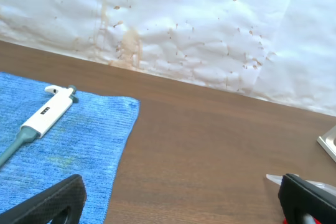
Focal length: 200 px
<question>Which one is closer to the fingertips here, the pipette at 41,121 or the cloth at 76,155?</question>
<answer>The cloth.</answer>
